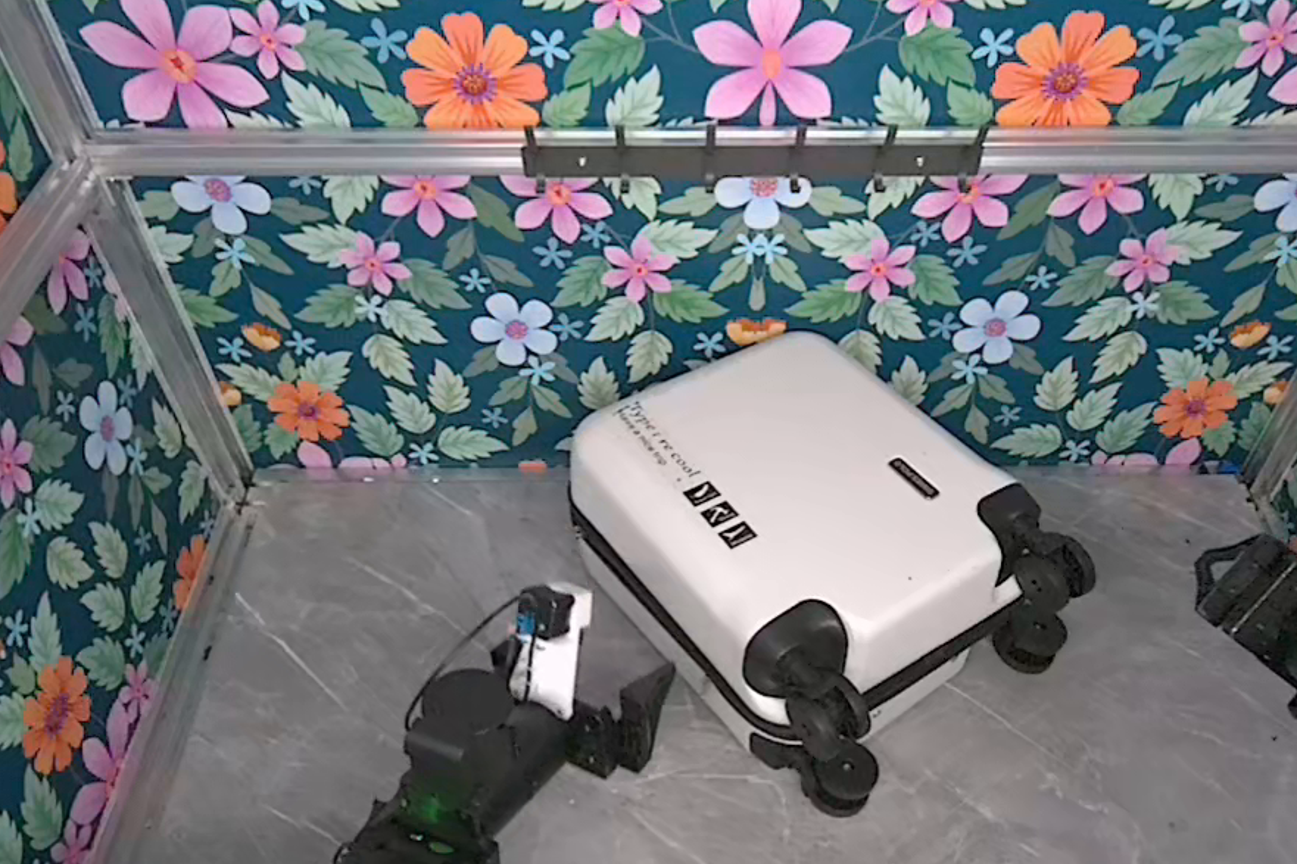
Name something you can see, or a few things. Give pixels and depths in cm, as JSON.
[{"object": "white hard-shell suitcase", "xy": [797, 523], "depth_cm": 90.1}]
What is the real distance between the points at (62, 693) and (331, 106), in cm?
56.7
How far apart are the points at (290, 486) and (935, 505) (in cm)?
73.7
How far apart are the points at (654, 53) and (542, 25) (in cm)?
9.3
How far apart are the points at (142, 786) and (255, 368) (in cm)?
44.3
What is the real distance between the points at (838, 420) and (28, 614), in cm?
72.2
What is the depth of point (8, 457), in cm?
88.4
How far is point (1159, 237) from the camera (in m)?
1.03
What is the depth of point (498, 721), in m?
0.67
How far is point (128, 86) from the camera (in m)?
0.91
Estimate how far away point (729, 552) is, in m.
0.89
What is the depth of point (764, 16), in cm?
87.1
